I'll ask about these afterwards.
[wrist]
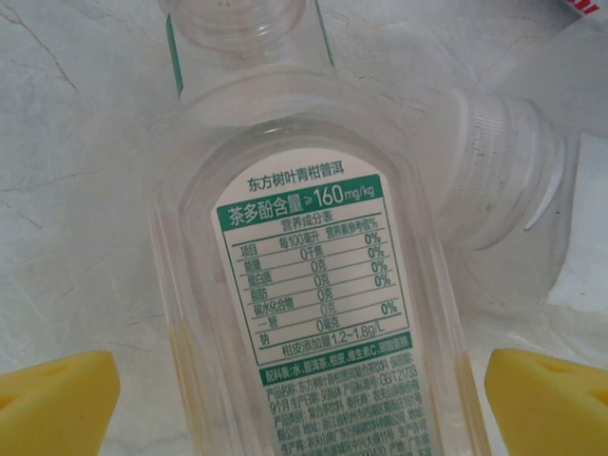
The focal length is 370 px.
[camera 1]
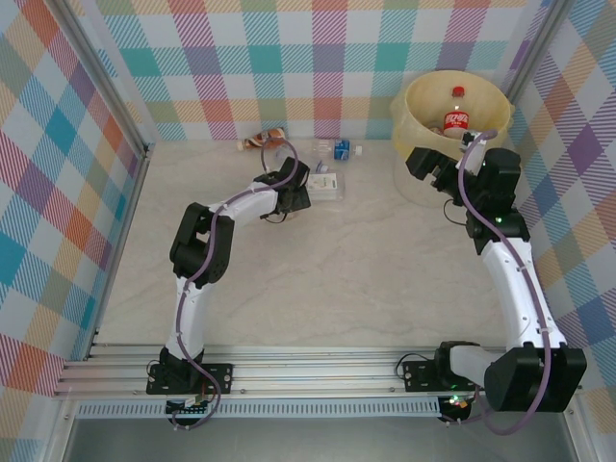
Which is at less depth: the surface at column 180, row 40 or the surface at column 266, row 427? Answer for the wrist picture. surface at column 266, row 427
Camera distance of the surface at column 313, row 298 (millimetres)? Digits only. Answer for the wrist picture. 63
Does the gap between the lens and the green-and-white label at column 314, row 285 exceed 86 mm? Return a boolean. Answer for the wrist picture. False
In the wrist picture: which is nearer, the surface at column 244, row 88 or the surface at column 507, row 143 surface at column 507, row 143
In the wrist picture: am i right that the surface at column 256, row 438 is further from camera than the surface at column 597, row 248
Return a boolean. False
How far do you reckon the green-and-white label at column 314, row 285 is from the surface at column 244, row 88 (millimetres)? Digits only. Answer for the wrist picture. 86
